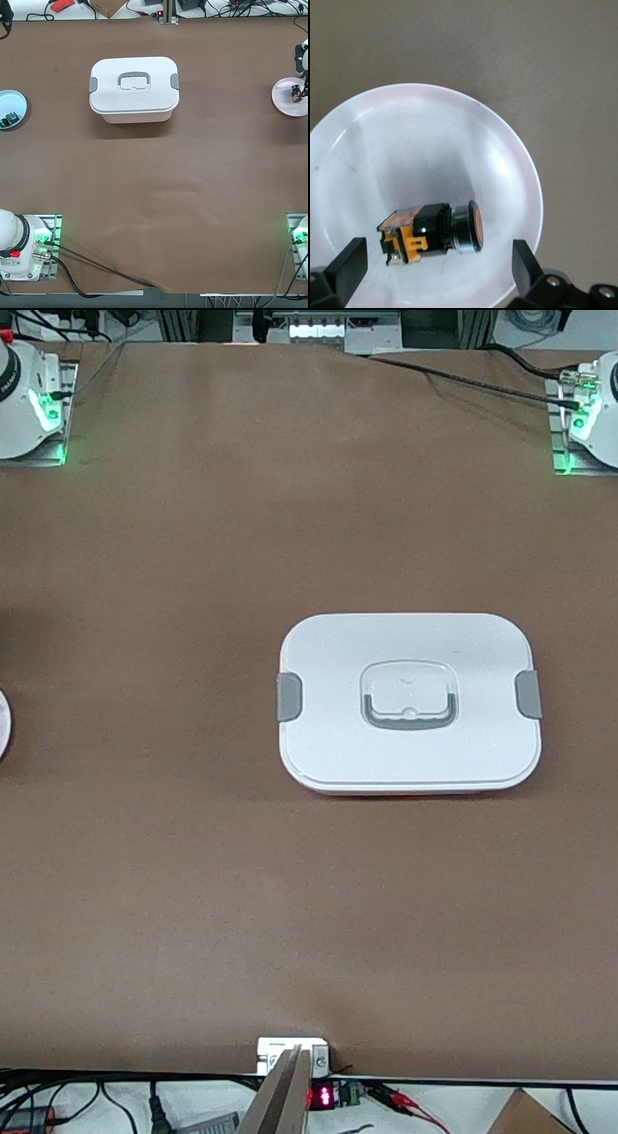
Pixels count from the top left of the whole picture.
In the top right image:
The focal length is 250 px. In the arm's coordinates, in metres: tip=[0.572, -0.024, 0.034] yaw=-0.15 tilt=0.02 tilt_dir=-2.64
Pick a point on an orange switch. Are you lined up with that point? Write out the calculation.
Orange switch: pixel (431, 231)
Where the gripper would land: (442, 245)
Offset right in the image ~ -0.006 m
Offset up in the image ~ 0.012 m
Image right, in the arm's axes = (cos(yaw), sin(yaw)) = (cos(-0.15), sin(-0.15)) = (0.989, -0.149)
Image up, in the arm's axes = (-sin(yaw), cos(yaw)) = (0.149, 0.989)
Move = offset right * image right + offset up * image up = -0.006 * (0.989, -0.149) + 0.012 * (0.149, 0.989) = (-0.004, 0.013) m
New position = tip + move = (0.572, -0.024) + (-0.004, 0.013) = (0.568, -0.011) m
Length of the move = sqrt((-0.004)**2 + 0.013**2) = 0.014 m
Lined up (within 0.02 m)? 0.014 < 0.02, so yes
